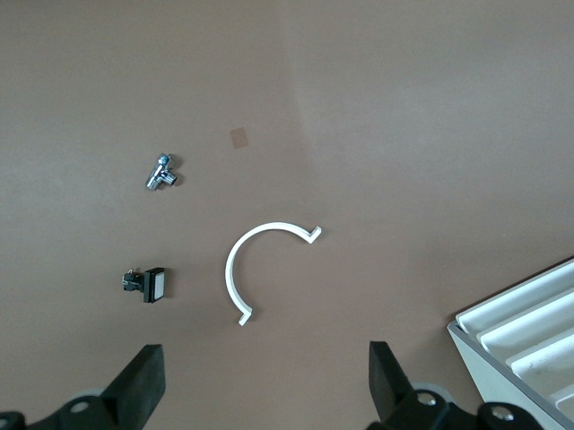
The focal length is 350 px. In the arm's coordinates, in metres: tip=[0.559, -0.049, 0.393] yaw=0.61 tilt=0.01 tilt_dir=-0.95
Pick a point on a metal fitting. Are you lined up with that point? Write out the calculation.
Metal fitting: pixel (160, 175)
Where the gripper would land: (283, 233)
Error right in the image ≈ -0.188 m
Error up in the image ≈ 0.095 m
Image right, in the arm's axes = (cos(yaw), sin(yaw)) = (cos(0.61), sin(0.61)) = (0.820, 0.573)
Image up, in the arm's axes = (-sin(yaw), cos(yaw)) = (-0.573, 0.820)
Move = error right × image right + error up × image up = -0.188 × (0.820, 0.573) + 0.095 × (-0.573, 0.820) = (-0.209, -0.030) m
Target = tip + move = (0.559, -0.049) + (-0.209, -0.030) = (0.350, -0.079) m
Length of the move = √((-0.209)² + (-0.030)²) = 0.211 m
Lined up (within 0.02 m)? 0.211 ≥ 0.02, so no
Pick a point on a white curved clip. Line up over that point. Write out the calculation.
White curved clip: pixel (308, 236)
Where the gripper would land: (283, 233)
Error right in the image ≈ 0.037 m
Error up in the image ≈ -0.004 m
Image right, in the arm's axes = (cos(yaw), sin(yaw)) = (cos(0.61), sin(0.61)) = (0.820, 0.573)
Image up, in the arm's axes = (-sin(yaw), cos(yaw)) = (-0.573, 0.820)
Move = error right × image right + error up × image up = 0.037 × (0.820, 0.573) + (-0.004) × (-0.573, 0.820) = (0.033, 0.018) m
Target = tip + move = (0.559, -0.049) + (0.033, 0.018) = (0.592, -0.031) m
Length of the move = √(0.033² + 0.018²) = 0.038 m
Lined up before moving (within 0.02 m)? 0.038 ≥ 0.02, so no
